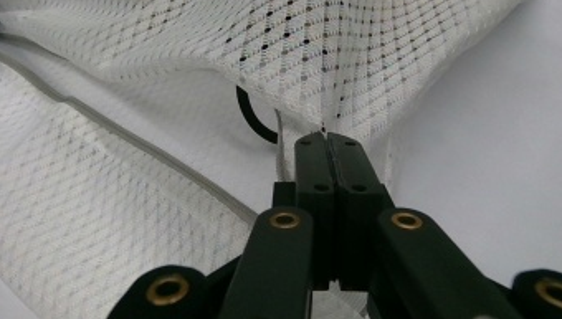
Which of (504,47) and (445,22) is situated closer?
(445,22)

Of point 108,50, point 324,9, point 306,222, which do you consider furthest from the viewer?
point 108,50

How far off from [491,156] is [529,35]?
0.437 ft

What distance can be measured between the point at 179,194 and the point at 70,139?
7.9 cm

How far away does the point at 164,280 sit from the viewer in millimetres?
63

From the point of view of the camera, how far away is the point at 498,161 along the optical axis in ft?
0.677

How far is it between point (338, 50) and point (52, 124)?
0.177 m

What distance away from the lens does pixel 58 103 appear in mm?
229

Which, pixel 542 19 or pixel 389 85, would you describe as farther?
pixel 542 19

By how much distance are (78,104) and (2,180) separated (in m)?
0.061

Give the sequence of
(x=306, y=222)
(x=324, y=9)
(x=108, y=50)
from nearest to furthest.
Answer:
(x=306, y=222), (x=324, y=9), (x=108, y=50)

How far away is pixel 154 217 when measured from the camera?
0.615 feet

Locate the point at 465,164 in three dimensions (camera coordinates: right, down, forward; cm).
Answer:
(10.8, 0.3, 20.6)

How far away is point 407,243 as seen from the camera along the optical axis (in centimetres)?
6.7

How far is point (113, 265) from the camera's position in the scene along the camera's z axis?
0.174 metres

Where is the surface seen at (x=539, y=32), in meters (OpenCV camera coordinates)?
(0.205, -0.101, 0.273)

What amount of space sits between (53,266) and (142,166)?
6.4 centimetres

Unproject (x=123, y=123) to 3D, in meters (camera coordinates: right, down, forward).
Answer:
(-0.098, -0.023, 0.225)

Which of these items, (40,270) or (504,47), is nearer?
(40,270)

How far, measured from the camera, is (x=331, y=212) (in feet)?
0.269

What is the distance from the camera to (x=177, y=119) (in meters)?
0.227

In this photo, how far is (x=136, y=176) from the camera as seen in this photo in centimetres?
20.1

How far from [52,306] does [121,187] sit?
0.062 metres
